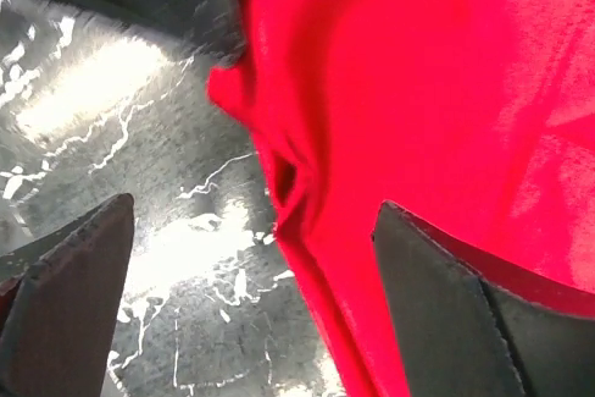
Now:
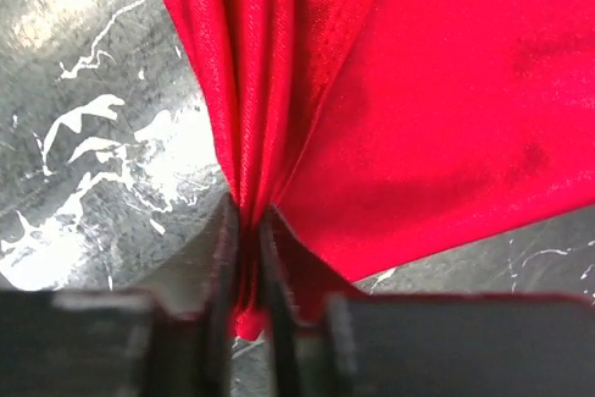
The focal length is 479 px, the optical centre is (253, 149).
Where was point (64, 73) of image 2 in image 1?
[182, 194]
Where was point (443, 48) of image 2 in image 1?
[445, 217]
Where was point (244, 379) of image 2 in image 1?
out of view
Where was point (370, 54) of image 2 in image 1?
hidden
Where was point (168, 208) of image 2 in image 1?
[236, 303]
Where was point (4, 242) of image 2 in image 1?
hidden
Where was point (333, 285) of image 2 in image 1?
on the gripper
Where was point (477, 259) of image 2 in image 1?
hidden
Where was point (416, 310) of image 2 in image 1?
on the gripper
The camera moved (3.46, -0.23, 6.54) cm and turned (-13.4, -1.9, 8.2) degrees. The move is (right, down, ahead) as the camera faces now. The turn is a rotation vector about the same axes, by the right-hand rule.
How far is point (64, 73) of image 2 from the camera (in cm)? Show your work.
In image 1: (182, 194)
Lens distortion: small
With the camera's turn undone = (182, 194) rotated by (13.4, 1.9, -8.2) degrees = (197, 90)
Disparity in x = 197 − 64 = 133 px
Pixels from centre = 197 − 253 = -56 px
Depth = (focal length × move right − pixels from centre × move ahead) / disparity = (479 × 3.46 − (-56) × 6.54) / 133 = (1657.34 − (-366.24)) / 133 = 2023.58 / 133 = 15.2 cm
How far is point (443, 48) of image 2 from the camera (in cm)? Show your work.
In image 1: (445, 217)
Lens distortion: small
With the camera's turn undone = (445, 217) rotated by (13.4, 1.9, -8.2) degrees = (464, 75)
Disparity in y = 75 − 48 = 27 px
Pixels from centre = 75 − 149 = -74 px
Depth = (focal length × move down − pixels from centre × move ahead) / disparity = (479 × (-0.23) − (-74) × 6.54) / 27 = (-110.17 − (-483.96)) / 27 = 373.79 / 27 = 13.8 cm
